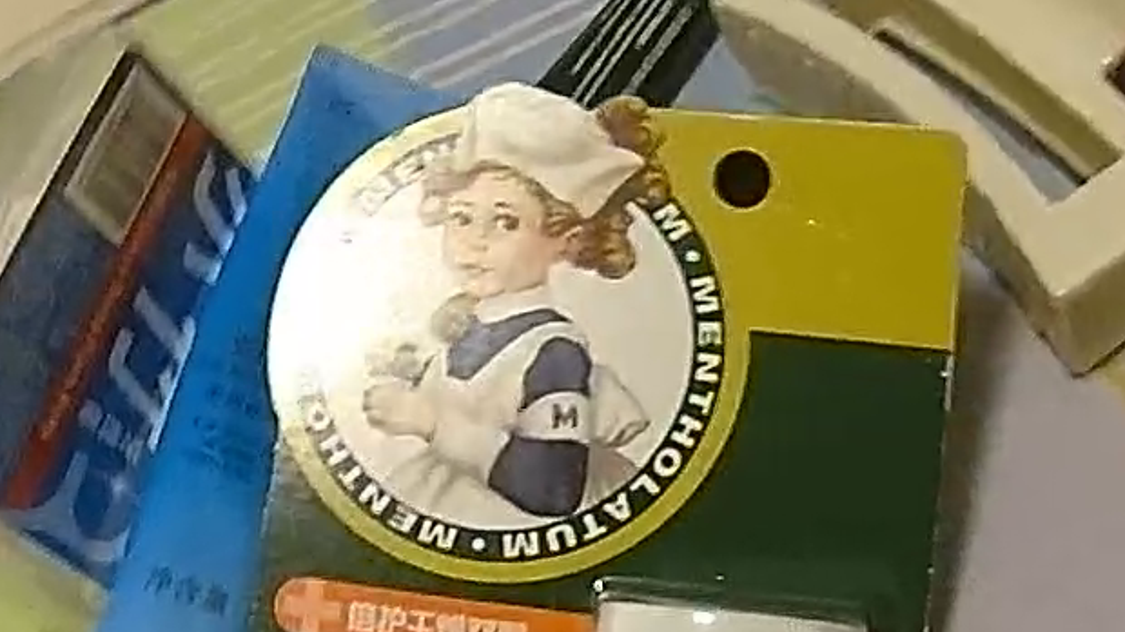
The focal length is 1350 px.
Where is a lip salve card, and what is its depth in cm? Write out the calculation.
Location: (565, 345)
Edges: (280, 427), (942, 473)
Span in pixels = √((942 − 280)² + (473 − 427)²) = 664 px
Actual span ≈ 8.6 cm
Depth = focal length × actual span / span in pixels = 1350 × 8.6 / 664 = 17.5 cm
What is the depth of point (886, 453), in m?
0.17
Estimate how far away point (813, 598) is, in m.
0.17
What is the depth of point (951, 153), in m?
0.17
